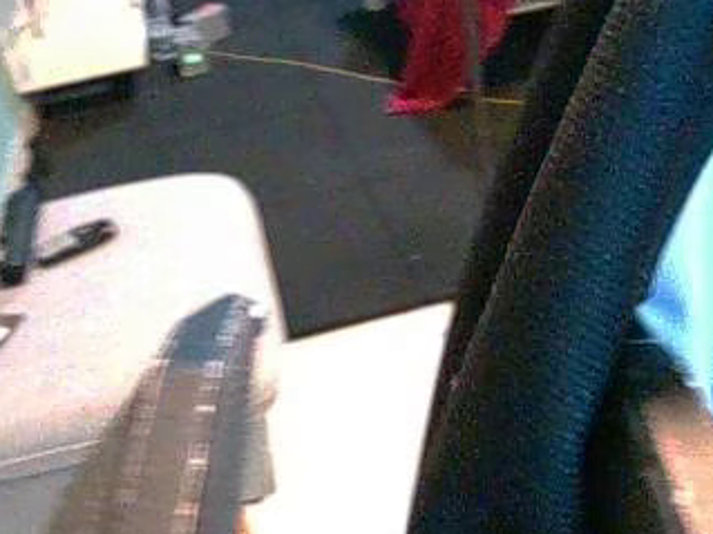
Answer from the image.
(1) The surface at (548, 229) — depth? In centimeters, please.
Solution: 7.9cm
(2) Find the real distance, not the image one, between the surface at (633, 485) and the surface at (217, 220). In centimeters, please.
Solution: 116.1cm
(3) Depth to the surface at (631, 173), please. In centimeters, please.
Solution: 7.6cm
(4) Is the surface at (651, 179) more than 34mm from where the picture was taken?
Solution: yep
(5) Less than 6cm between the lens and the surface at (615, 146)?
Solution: nope
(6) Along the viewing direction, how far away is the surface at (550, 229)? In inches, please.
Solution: 3.1in
